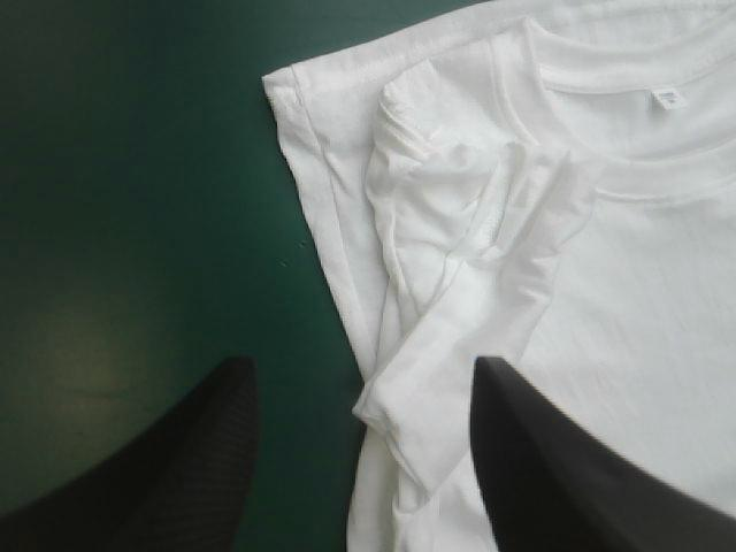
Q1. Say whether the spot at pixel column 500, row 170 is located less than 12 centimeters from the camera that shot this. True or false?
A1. false

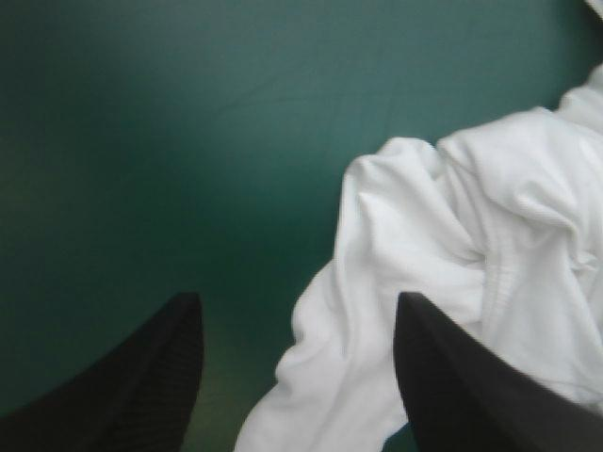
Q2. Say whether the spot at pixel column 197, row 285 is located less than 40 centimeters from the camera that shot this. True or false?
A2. true

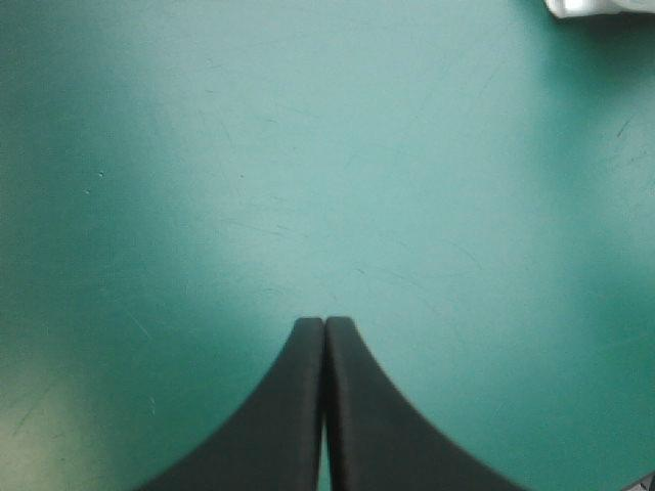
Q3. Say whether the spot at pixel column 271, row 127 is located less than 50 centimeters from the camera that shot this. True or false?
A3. true

